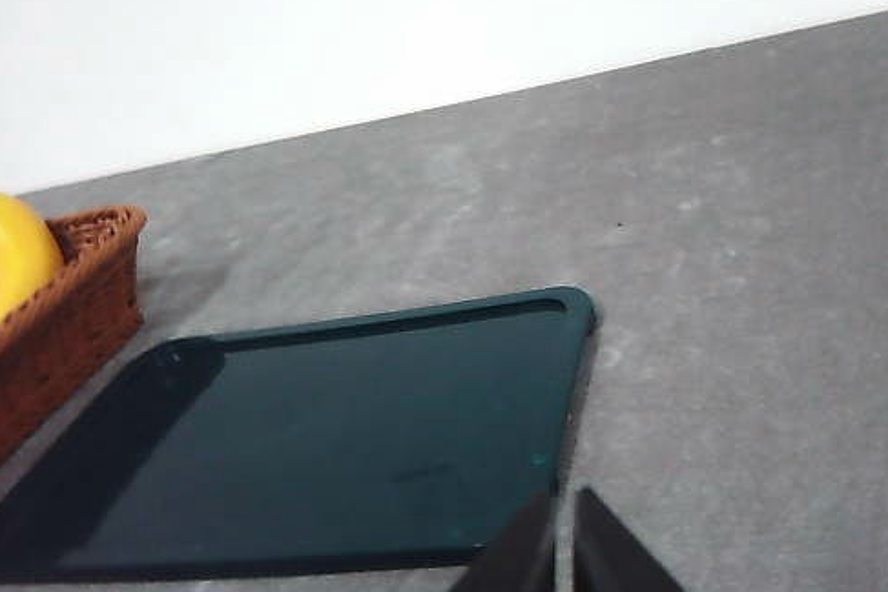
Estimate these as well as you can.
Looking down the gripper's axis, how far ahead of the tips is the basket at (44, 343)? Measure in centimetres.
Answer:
29.9 cm
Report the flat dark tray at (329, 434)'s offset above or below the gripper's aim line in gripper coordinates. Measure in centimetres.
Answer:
10.7 cm down
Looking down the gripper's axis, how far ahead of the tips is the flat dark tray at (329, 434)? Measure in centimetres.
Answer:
21.7 cm
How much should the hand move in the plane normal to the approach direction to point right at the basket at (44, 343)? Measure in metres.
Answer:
0.272 m to the left / 0.097 m down
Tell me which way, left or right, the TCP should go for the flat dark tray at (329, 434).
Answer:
left
